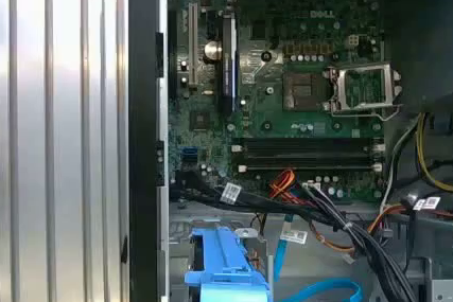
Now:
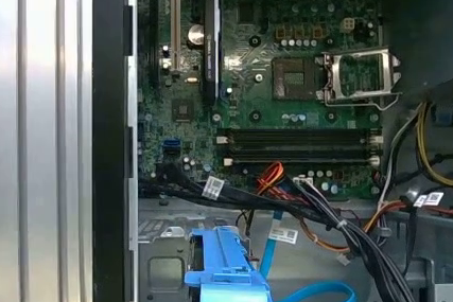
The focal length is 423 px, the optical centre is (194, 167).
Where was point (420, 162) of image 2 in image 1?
[419, 168]
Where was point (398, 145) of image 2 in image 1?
[399, 153]
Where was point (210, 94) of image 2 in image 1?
[227, 107]
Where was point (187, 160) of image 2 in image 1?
[204, 167]
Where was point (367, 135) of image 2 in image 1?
[370, 143]
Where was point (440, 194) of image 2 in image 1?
[437, 198]
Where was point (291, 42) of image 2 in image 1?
[299, 58]
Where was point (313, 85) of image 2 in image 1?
[320, 97]
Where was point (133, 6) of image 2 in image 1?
[163, 33]
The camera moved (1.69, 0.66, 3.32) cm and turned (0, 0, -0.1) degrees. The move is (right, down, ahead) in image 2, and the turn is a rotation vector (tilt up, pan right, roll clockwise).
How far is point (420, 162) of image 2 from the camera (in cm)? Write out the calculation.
Match in image 1: (419, 168)
Lens distortion: small
With the camera's turn undone = (419, 168) rotated by (0, 0, 0.1) degrees = (419, 168)
Parallax in y = 168 - 162 = 6 px, too small to triangulate
Estimated depth ≈ 39.4 cm
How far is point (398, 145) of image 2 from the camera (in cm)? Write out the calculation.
Match in image 1: (399, 153)
Lens distortion: small
With the camera's turn undone = (399, 153) rotated by (0, 0, 0.1) degrees = (399, 153)
Parallax in y = 153 - 145 = 8 px, too small to triangulate
Estimated depth ≈ 41.2 cm
